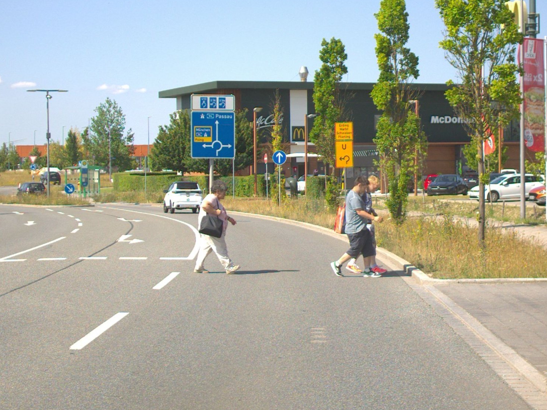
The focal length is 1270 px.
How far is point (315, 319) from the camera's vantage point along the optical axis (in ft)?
45.3

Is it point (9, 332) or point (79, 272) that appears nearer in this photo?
point (9, 332)

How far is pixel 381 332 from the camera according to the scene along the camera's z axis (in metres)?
12.9

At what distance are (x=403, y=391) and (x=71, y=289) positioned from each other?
8.79 meters

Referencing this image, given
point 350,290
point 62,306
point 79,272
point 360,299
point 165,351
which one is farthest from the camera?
point 79,272

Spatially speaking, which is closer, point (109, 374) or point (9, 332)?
point (109, 374)

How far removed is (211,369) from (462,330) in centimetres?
377

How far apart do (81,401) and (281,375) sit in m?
1.88

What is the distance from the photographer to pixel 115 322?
13353 millimetres

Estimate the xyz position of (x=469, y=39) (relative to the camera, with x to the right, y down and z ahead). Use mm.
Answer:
(3457, -2903, 22374)

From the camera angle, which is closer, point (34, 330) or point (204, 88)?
point (34, 330)

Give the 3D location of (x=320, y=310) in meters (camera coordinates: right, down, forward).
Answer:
(0.54, 1.22, 14.77)

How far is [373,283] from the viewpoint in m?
18.5

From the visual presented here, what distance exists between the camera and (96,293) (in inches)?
654

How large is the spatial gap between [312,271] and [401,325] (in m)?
7.10

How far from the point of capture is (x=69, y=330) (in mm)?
12656

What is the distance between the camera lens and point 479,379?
391 inches

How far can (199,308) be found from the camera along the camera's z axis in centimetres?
1483

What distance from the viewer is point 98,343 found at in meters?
11.7

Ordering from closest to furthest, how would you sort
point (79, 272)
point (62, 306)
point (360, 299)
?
point (62, 306) < point (360, 299) < point (79, 272)

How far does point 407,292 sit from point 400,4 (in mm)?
17298

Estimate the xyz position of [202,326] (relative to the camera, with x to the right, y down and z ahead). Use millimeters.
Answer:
(-729, 1243, 13072)

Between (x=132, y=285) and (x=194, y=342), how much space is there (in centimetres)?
614
